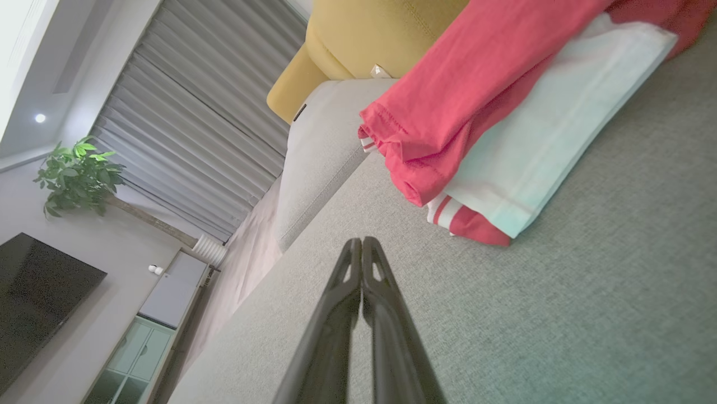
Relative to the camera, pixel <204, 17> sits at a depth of 2.94 metres.
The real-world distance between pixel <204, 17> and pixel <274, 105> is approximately 1.42 metres.
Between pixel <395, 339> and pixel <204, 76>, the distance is 4.02 metres.
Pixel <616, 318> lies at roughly 0.11 metres from the camera.
